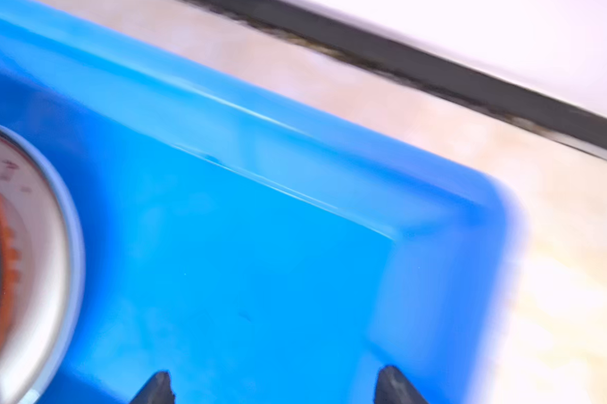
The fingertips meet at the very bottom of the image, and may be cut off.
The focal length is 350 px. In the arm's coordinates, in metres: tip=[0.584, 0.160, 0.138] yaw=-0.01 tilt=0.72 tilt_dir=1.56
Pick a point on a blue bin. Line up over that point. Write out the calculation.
Blue bin: pixel (293, 248)
Where the gripper would land: (271, 332)
Offset right in the picture ≈ 0.014 m
Offset up in the picture ≈ 0.046 m
Picture right, in the arm's axes = (cos(yaw), sin(yaw)) = (cos(-0.01), sin(-0.01)) = (1.000, -0.010)
Picture up, in the arm's axes = (-sin(yaw), cos(yaw)) = (0.010, 1.000)
Move = offset right × picture right + offset up × picture up = 0.014 × (1.000, -0.010) + 0.046 × (0.010, 1.000) = (0.014, 0.046) m
New position = tip + move = (0.584, 0.160) + (0.014, 0.046) = (0.598, 0.206) m
Distance to move = √(0.014² + 0.046²) = 0.048 m
Lined up to begin with (within 0.02 m)? 0.048 ≥ 0.02, so no
